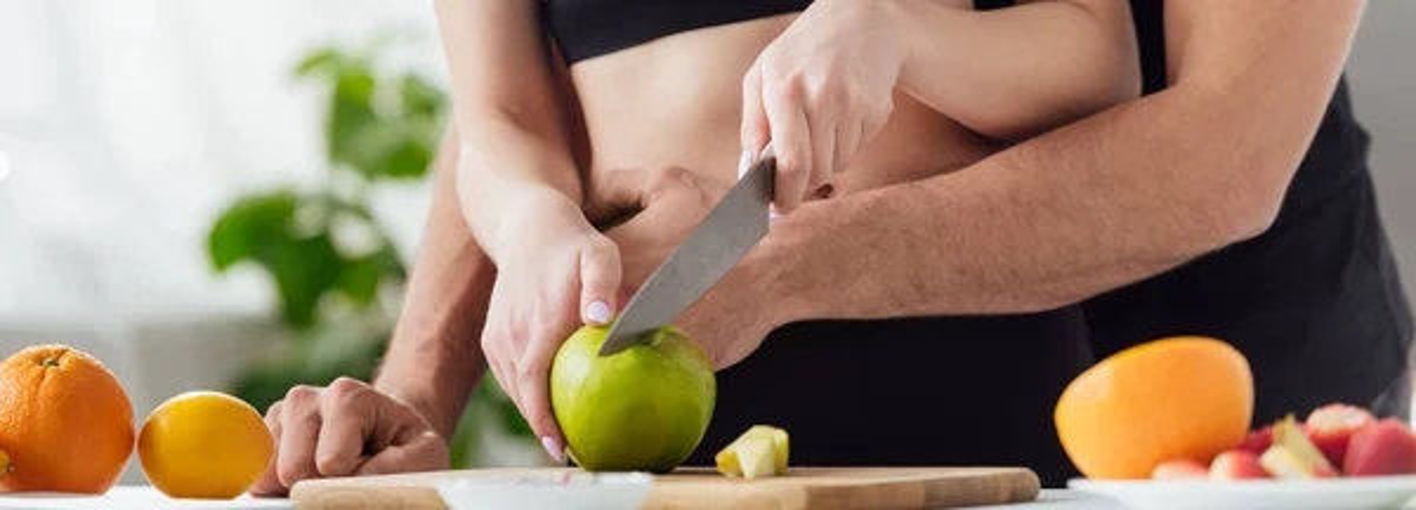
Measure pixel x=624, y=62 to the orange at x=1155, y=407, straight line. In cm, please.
62.8
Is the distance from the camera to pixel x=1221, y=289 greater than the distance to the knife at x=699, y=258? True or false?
True.
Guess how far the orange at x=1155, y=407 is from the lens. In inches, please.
49.8
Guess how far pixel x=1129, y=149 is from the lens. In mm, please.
1713
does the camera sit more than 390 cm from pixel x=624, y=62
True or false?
False.
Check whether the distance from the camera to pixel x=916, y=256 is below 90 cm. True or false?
False.
